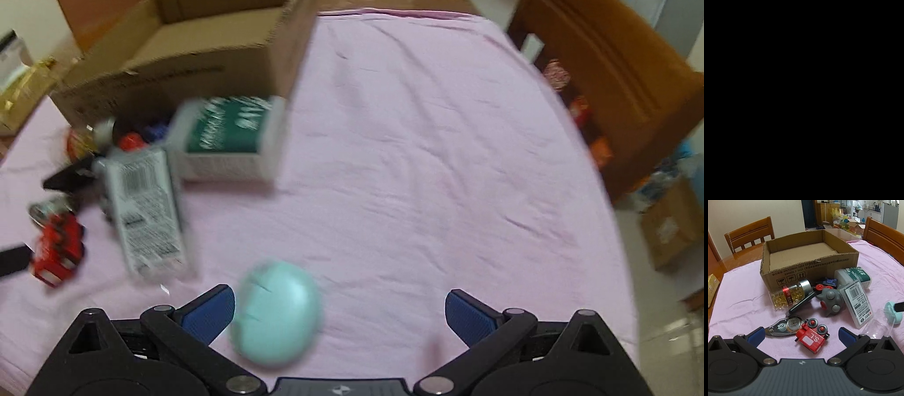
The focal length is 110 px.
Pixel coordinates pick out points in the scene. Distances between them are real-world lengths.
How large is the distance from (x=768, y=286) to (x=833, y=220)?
3.896 m

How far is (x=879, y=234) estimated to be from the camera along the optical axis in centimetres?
46.7

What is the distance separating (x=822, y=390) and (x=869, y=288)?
0.969 ft

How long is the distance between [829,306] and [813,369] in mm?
171

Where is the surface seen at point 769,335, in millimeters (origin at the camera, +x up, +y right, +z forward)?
(-75, -75, 211)

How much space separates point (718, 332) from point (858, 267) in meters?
0.410

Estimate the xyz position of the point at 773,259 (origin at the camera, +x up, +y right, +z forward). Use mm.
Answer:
(140, -116, 381)

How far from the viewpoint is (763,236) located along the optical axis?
0.740 metres

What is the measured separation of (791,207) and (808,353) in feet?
7.019

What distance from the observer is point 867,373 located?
0.137 feet

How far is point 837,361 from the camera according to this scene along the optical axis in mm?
56

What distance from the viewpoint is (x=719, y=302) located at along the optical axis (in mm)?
291

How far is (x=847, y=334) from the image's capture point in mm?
111

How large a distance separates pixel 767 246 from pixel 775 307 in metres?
0.283

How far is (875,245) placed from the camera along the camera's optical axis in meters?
0.528

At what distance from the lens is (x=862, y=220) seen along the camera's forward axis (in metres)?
3.256

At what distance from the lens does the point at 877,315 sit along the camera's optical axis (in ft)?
0.708

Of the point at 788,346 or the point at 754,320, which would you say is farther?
the point at 754,320

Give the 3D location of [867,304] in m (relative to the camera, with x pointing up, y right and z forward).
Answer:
(-0.012, 0.129, 0.211)

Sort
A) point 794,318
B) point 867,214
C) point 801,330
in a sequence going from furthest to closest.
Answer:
point 867,214, point 794,318, point 801,330

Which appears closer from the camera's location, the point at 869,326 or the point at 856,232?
the point at 869,326

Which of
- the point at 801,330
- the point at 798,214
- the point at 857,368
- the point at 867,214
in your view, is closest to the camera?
the point at 857,368

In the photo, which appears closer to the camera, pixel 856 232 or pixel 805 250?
pixel 805 250
